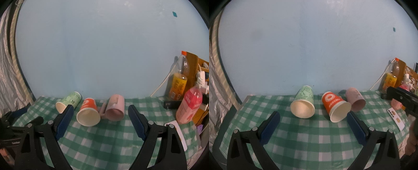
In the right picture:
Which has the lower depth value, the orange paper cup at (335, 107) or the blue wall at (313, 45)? The orange paper cup
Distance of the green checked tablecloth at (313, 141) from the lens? 8.3 in
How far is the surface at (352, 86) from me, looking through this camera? 16.2 in
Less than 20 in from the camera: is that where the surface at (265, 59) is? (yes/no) Yes
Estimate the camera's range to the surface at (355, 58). 12.7 in
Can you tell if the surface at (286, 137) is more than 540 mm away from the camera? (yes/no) No
